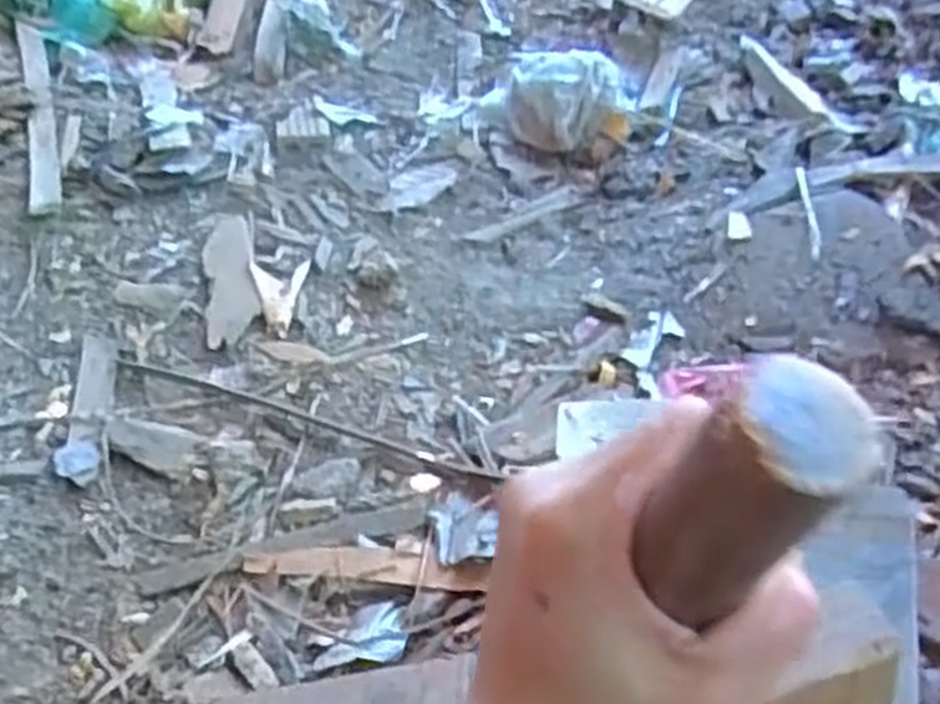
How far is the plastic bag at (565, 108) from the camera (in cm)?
121.1
